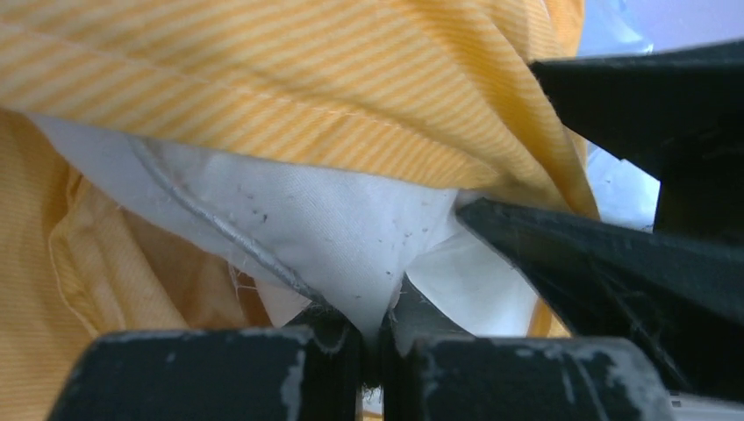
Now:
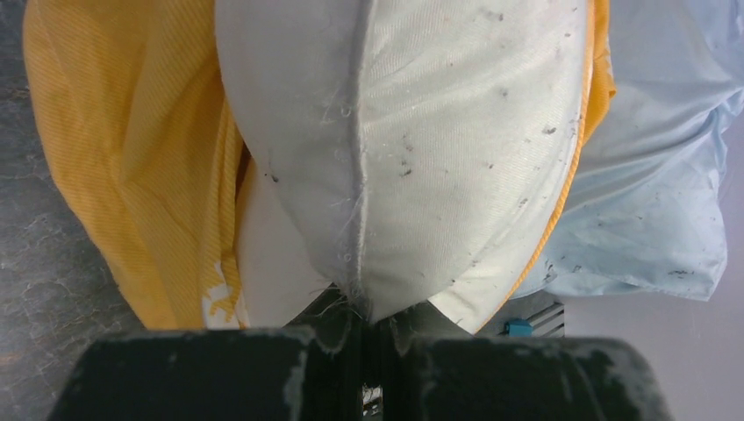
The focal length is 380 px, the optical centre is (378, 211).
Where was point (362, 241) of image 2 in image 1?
moved
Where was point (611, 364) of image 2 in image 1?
on the gripper
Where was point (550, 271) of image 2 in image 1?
hidden
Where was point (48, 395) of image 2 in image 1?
out of view
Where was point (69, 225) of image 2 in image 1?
out of view
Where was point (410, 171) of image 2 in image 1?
moved
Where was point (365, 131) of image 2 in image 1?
moved
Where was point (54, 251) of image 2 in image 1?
out of view
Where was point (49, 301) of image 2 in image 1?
out of view
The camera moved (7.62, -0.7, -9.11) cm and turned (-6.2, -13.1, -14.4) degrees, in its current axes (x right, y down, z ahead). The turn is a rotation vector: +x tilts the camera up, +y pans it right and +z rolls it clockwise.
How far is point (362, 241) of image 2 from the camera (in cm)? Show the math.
In image 1: it moved, so can't triangulate
Estimated depth ≈ 9.9 cm
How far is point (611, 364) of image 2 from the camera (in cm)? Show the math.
In image 1: it moves with the camera, so can't triangulate
Estimated depth ≈ 3.2 cm
